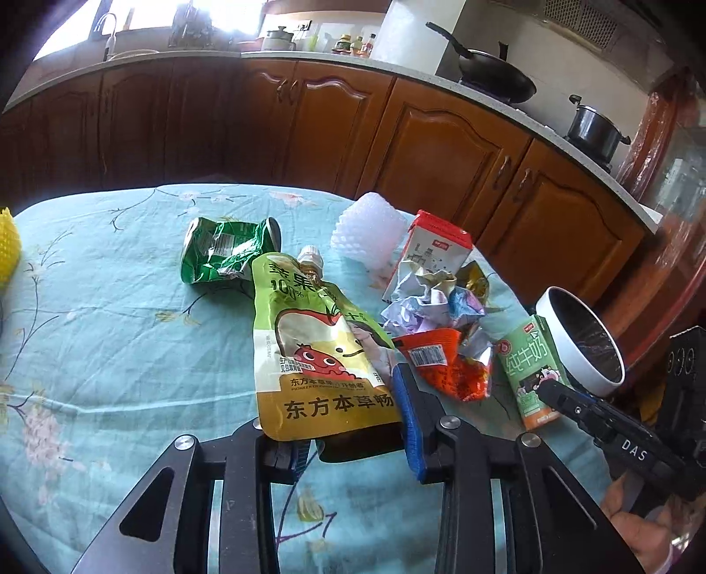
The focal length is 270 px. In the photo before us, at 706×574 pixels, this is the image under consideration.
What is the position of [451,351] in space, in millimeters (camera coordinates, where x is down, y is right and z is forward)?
(33, 63, 172)

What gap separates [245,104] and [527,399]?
1.472 m

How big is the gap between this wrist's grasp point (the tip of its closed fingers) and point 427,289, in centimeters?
9.2

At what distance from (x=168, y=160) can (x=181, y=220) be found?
1210 millimetres

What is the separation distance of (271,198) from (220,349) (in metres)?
0.233

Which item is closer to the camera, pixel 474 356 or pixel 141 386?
pixel 141 386

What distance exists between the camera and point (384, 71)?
2.119 feet

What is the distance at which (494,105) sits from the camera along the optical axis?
0.538 meters

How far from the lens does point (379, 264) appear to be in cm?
25.8

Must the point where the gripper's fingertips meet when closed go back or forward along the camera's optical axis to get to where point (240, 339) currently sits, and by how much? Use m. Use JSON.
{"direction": "forward", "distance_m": 0.049}

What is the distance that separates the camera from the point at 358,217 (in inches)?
9.51

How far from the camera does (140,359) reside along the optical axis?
139mm

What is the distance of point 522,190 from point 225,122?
4.594 feet

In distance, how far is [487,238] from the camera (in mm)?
765

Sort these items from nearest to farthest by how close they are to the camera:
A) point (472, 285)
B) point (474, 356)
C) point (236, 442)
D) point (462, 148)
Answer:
point (236, 442), point (474, 356), point (472, 285), point (462, 148)

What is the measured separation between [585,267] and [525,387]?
71.1 cm

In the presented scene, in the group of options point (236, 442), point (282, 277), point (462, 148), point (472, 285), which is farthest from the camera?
point (462, 148)

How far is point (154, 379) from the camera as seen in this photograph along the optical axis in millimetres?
135

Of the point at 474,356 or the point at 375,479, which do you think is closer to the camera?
the point at 375,479

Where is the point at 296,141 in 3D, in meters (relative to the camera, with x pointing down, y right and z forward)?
(-0.656, -0.247, 0.957)

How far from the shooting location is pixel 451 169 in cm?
72.3

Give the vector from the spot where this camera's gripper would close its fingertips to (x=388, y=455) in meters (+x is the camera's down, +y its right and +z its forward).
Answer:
(0.060, 0.020, 0.020)

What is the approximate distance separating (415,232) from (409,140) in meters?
0.716

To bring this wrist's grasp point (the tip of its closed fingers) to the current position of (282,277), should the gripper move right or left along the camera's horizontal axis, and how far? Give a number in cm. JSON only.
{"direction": "left", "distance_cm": 3.3}

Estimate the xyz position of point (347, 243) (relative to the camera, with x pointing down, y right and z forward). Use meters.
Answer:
(-0.054, -0.009, 0.250)

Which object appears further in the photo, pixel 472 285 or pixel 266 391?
pixel 472 285

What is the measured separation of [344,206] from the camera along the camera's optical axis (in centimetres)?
36.8
